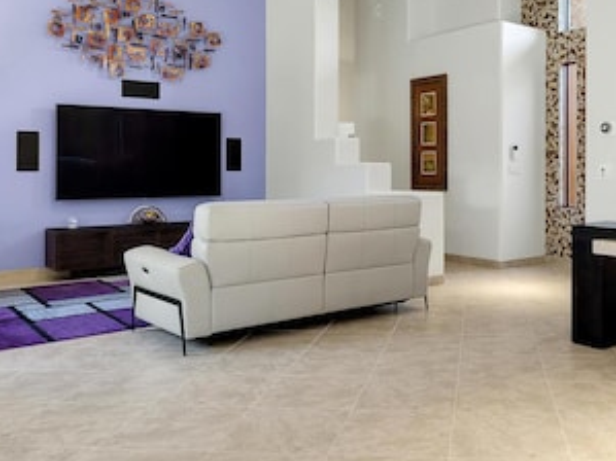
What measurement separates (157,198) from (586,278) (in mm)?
5387

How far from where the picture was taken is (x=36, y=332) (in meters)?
5.39

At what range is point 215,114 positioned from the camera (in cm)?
858

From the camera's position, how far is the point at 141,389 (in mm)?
3930

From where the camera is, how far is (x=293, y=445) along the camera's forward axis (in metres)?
3.03

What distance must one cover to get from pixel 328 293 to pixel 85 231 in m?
3.56

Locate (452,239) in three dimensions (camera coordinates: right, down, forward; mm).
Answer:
(1805, 117, 8556)

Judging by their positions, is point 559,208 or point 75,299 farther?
point 559,208

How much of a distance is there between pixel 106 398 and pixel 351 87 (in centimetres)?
745

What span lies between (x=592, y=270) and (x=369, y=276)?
1.64 m

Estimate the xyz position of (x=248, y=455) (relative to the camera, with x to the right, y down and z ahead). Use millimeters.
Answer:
(-214, 888, 2964)

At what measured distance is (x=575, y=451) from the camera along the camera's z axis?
2.76 metres

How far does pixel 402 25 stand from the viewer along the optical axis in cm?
918

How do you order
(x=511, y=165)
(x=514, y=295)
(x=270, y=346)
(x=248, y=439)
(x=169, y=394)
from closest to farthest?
(x=248, y=439)
(x=169, y=394)
(x=270, y=346)
(x=514, y=295)
(x=511, y=165)

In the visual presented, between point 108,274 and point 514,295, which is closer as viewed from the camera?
point 514,295

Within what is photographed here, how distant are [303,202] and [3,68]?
4.28 m

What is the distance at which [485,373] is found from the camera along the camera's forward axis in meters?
3.85

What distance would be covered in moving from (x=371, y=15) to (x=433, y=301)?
542 cm

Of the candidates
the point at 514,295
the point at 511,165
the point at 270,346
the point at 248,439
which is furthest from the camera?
the point at 511,165

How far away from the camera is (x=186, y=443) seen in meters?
3.14

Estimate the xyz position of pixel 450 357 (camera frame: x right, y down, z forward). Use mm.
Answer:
(869, 765, 4216)

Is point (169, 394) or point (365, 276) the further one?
point (365, 276)

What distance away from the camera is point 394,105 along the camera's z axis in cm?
945
